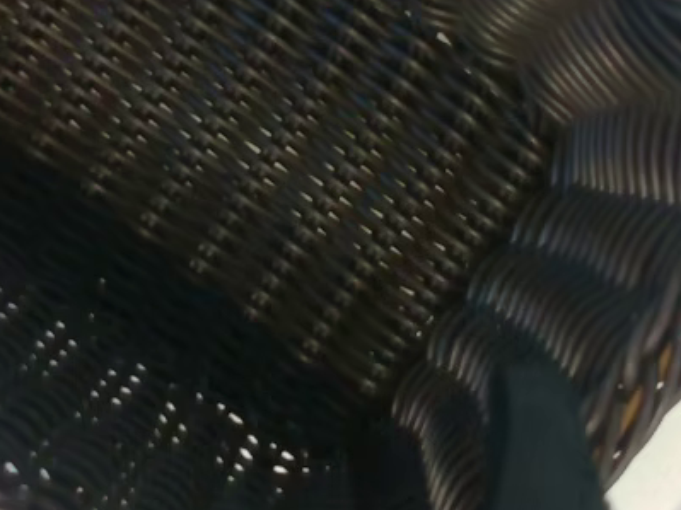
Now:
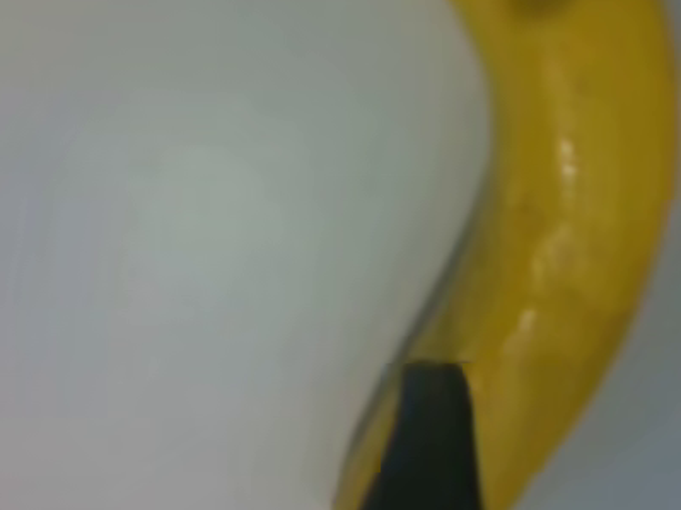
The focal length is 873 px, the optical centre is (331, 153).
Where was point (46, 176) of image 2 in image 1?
out of view
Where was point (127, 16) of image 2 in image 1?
out of view
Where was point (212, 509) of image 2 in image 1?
out of view
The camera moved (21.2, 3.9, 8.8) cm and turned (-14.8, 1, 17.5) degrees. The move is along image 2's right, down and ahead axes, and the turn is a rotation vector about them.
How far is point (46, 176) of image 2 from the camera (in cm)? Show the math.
In image 1: out of view, so can't triangulate
Estimated depth ≈ 20.9 cm
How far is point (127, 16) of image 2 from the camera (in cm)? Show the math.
In image 1: out of view, so can't triangulate
Estimated depth ≈ 19.8 cm
